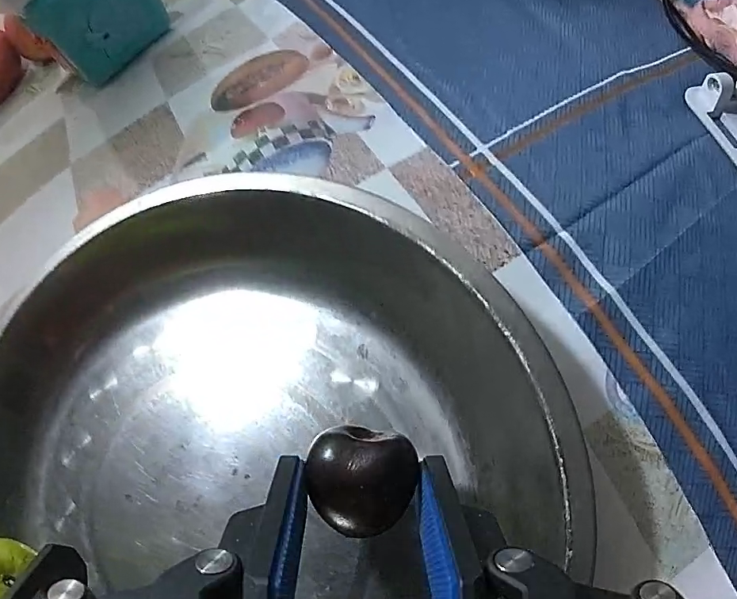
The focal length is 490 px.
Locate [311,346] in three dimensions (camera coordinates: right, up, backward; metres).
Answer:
(-0.020, -0.016, -0.170)

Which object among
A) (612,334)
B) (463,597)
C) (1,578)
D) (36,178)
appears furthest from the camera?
(36,178)

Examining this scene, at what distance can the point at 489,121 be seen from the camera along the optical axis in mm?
198

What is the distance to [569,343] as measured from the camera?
0.509ft

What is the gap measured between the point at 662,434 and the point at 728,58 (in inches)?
7.98

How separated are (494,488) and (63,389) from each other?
0.570 feet

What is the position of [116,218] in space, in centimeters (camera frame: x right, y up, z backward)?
(-9.7, 3.4, -17.0)

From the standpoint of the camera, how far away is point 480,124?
0.650 ft

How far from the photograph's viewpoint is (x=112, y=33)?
243mm

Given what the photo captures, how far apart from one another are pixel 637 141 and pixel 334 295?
0.150m

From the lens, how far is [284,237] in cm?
16.9

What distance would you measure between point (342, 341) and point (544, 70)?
163 millimetres

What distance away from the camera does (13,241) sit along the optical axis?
0.731 ft

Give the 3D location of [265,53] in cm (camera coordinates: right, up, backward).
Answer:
(-5.5, 13.7, -24.0)

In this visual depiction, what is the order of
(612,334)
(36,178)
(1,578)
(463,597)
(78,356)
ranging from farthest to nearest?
(36,178)
(78,356)
(612,334)
(1,578)
(463,597)

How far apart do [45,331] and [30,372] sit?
0.019 m

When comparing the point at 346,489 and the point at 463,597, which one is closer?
the point at 463,597

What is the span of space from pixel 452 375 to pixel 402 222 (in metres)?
0.050

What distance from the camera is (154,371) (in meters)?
0.177

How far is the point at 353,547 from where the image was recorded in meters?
0.141

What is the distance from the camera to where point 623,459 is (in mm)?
137

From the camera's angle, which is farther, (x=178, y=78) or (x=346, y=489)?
(x=178, y=78)

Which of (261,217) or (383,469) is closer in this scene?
(383,469)
